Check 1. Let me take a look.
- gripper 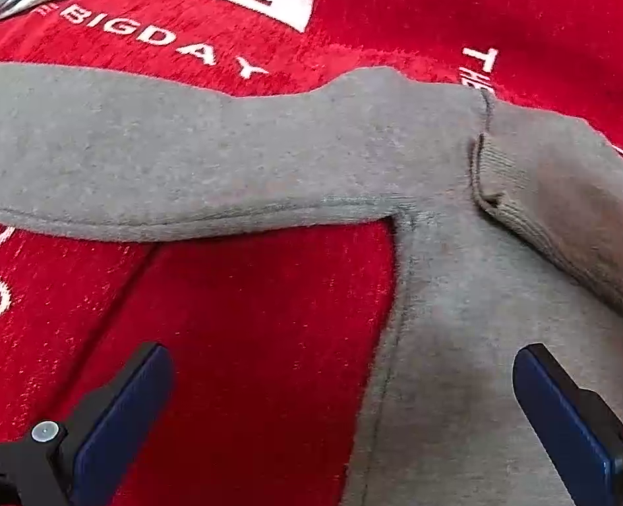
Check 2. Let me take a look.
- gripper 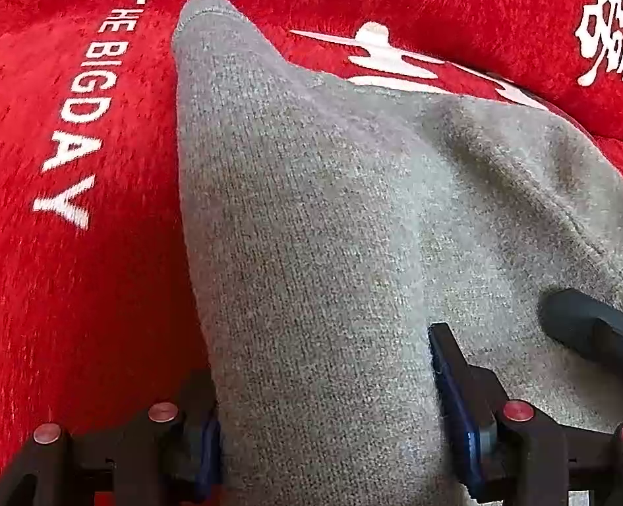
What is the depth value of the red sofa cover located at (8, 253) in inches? From the lens, the red sofa cover located at (8, 253) is about 6 in away.
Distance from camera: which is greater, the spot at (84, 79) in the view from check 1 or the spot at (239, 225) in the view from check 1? Between the spot at (84, 79) in the view from check 1 and the spot at (239, 225) in the view from check 1, the more distant from the lens is the spot at (84, 79) in the view from check 1.
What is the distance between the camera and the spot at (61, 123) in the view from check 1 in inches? From the lens, the spot at (61, 123) in the view from check 1 is about 8 in away.
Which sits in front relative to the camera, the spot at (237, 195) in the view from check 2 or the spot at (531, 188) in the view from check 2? Of the spot at (237, 195) in the view from check 2 and the spot at (531, 188) in the view from check 2, nearest the camera position is the spot at (237, 195) in the view from check 2.
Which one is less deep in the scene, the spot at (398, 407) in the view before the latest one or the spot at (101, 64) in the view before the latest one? The spot at (398, 407) in the view before the latest one and the spot at (101, 64) in the view before the latest one differ in depth, and the closer of them is the spot at (398, 407) in the view before the latest one.
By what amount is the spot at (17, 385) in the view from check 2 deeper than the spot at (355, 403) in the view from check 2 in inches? How much farther the spot at (17, 385) in the view from check 2 is than the spot at (355, 403) in the view from check 2 from the camera: 2 in.
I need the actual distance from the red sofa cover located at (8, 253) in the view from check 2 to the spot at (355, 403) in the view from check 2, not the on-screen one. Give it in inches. The segment joining the red sofa cover located at (8, 253) in the view from check 2 and the spot at (355, 403) in the view from check 2 has a length of 7 in.
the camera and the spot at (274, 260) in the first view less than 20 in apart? yes
